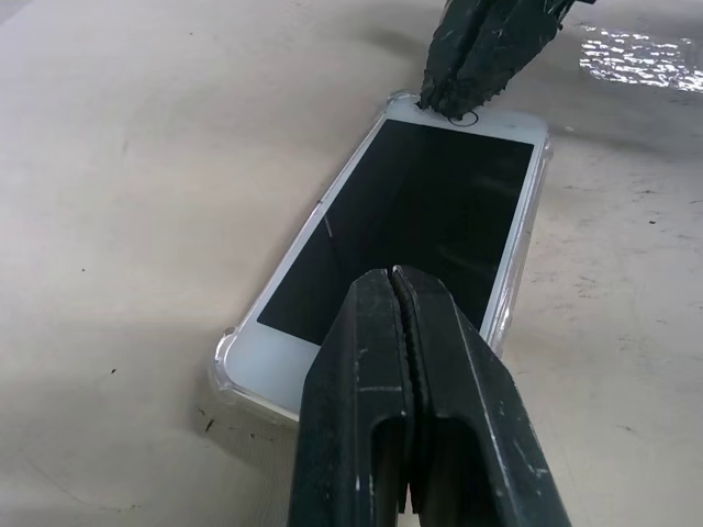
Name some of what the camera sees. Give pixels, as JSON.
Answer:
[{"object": "clear plastic phone case", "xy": [222, 351]}, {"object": "screen", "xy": [412, 209]}]

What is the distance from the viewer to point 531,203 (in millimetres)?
133

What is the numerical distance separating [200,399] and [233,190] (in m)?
0.067

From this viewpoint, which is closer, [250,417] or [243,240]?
[250,417]

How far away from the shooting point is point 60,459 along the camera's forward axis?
0.091 m

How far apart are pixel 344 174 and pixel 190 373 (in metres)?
0.077

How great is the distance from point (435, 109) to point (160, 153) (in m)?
0.098

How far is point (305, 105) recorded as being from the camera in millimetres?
163

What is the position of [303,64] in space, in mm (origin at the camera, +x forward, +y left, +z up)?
(181, 20, 84)

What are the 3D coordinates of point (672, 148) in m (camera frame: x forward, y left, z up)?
(0.152, -0.114, 0.041)

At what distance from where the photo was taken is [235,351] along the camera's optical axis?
4.14 inches

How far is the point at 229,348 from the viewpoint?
0.106 meters

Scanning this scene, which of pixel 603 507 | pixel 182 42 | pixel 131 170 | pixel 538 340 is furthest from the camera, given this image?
pixel 182 42

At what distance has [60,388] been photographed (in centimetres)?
10.0

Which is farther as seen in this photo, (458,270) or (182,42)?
(182,42)

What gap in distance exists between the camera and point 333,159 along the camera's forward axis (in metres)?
0.146

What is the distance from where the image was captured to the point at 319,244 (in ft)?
0.413
